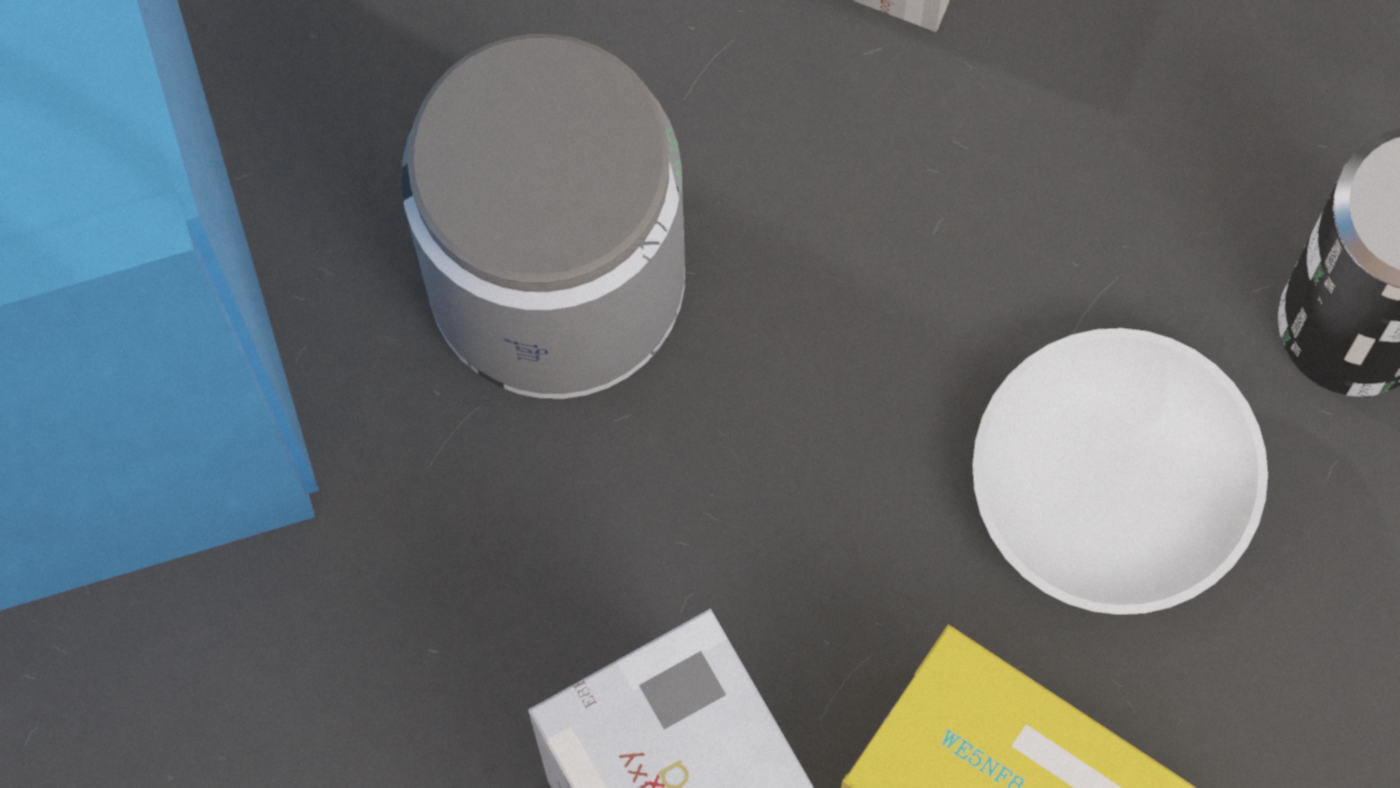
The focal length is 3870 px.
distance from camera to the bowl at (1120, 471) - 130 cm.
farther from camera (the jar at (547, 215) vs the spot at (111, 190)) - The jar at (547, 215).
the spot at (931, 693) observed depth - 120 cm.
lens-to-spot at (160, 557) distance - 129 cm.
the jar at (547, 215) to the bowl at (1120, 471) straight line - 23 cm.
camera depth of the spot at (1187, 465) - 130 cm.
